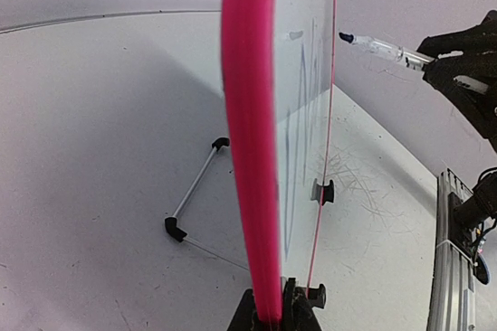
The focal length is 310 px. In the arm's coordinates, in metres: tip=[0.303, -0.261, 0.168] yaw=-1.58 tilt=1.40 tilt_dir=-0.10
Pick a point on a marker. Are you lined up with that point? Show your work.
Marker: at (402, 56)
Going straight down, the gripper lands: below the picture
Error right in the picture ~ 0.032 m
Error up in the picture ~ 0.098 m
Picture right, in the arm's axes = (cos(yaw), sin(yaw)) = (cos(-1.58), sin(-1.58)) = (-0.009, -1.000)
Picture up, in the arm's axes = (-sin(yaw), cos(yaw)) = (1.000, -0.009)
Move = error right * picture right + error up * picture up = 0.032 * (-0.009, -1.000) + 0.098 * (1.000, -0.009) = (0.098, -0.033) m
Target = tip + move = (0.303, -0.261) + (0.098, -0.033) = (0.401, -0.294) m
Length of the move = sqrt(0.098**2 + (-0.033)**2) = 0.103 m
Lined up (within 0.02 m)? 0.103 >= 0.02, so no
